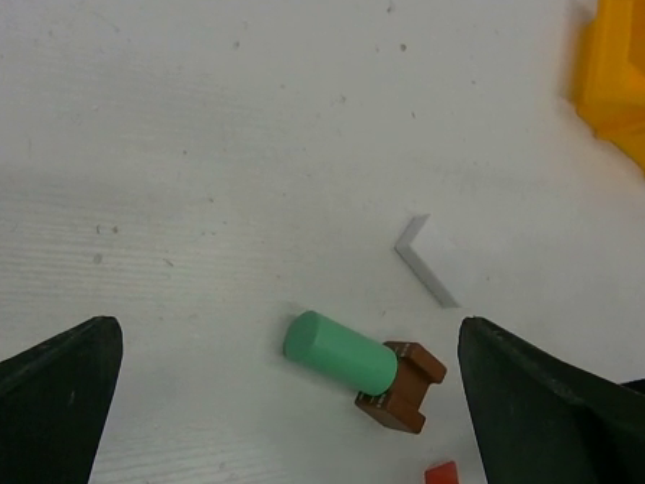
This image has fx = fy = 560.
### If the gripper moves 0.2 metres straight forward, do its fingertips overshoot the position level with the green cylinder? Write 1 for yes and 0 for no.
1

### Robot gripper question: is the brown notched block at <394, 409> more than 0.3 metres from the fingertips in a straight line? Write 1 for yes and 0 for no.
0

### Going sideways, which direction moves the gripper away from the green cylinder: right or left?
Left

